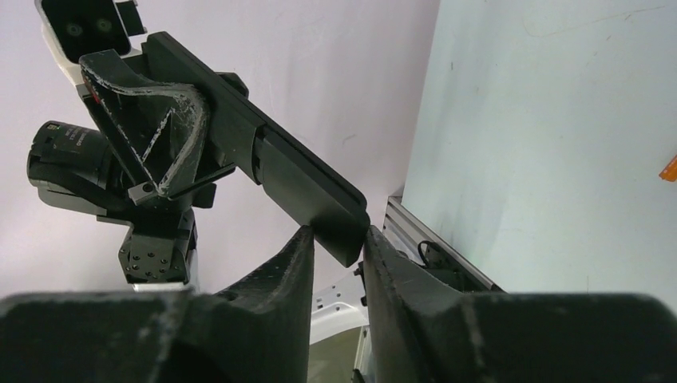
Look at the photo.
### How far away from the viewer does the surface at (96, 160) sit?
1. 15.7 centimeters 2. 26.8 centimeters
2

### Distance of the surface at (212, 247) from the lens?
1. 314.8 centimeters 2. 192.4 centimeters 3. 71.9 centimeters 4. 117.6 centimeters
3

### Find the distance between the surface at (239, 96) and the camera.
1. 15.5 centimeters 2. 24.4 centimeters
1

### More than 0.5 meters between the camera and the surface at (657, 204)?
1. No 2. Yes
1

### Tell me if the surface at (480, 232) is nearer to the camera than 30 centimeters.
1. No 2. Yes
1

